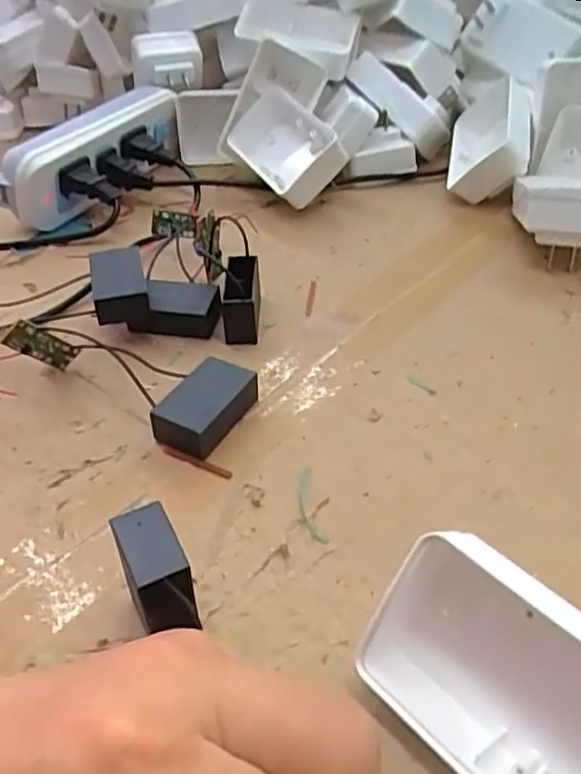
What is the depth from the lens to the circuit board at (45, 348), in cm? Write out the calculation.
Edge pixels: (5, 329), (73, 359)
Real span parallel to the image plane ~ 3.7 cm
Span in pixels = sqrt((73 - 5)**2 + (359 - 329)**2) = 74 px
Focal length ~ 660 px
Distance = focal length * real span / span in pixels = 660 * 3.7 / 74 = 33.0 cm
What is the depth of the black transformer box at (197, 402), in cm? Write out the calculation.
Edge pixels: (239, 366), (168, 446)
Real span parallel to the image plane ~ 5.0 cm
Span in pixels = sqrt((239 - 168)**2 + (446 - 366)**2) = 107 px
Distance = focal length * real span / span in pixels = 660 * 5.0 / 107 = 30.8 cm
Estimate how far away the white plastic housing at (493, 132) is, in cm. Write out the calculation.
Edge pixels: (501, 77), (485, 199)
Real span parallel to the image plane ~ 9.0 cm
Span in pixels = sqrt((501 - 485)**2 + (199 - 77)**2) = 123 px
Distance = focal length * real span / span in pixels = 660 * 9.0 / 123 = 48.3 cm
